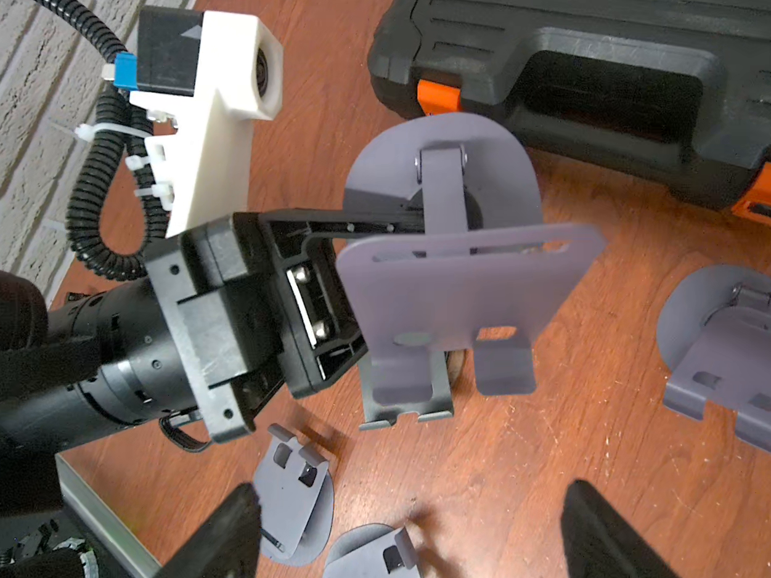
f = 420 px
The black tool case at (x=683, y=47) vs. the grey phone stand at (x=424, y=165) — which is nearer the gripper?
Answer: the grey phone stand
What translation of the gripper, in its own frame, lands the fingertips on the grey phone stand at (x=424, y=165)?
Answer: right by 0.3 cm / up by 4.9 cm / forward by 10.1 cm
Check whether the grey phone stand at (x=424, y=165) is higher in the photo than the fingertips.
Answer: yes
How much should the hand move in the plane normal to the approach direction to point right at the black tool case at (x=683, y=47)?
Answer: right by 15.5 cm / up by 8.8 cm
